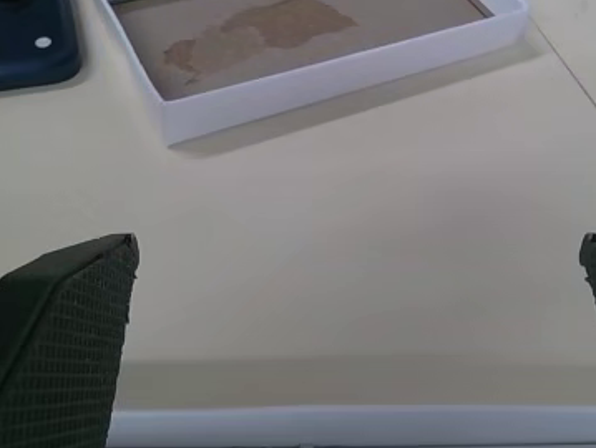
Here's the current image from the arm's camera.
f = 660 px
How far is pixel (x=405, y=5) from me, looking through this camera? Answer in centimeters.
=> 30.5
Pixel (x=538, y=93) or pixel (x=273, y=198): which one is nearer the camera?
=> pixel (x=273, y=198)
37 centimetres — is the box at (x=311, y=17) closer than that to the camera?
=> yep
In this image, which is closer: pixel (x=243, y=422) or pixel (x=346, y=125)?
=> pixel (x=243, y=422)
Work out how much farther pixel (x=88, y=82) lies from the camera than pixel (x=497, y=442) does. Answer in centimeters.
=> 8.3
